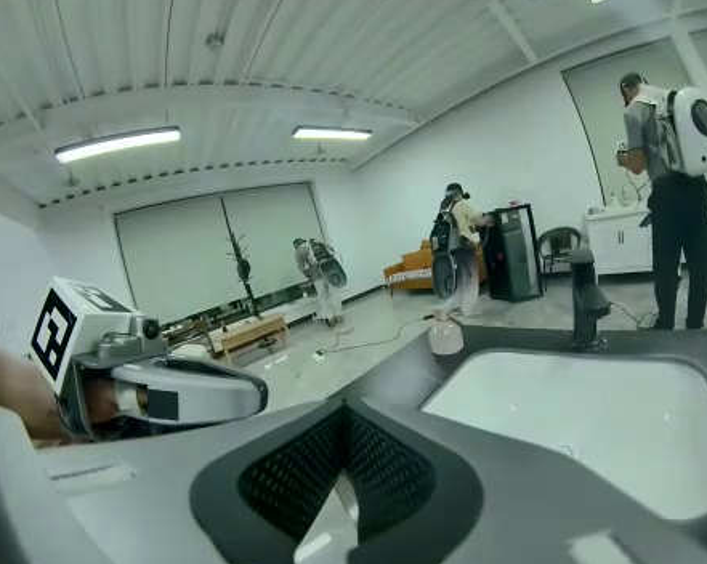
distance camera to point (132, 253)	2.79 metres
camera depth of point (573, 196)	2.19 metres
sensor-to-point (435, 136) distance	3.34 metres
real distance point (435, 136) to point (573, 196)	2.14 metres
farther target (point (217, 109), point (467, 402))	point (217, 109)
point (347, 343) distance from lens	2.65 metres
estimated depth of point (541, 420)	0.26 metres
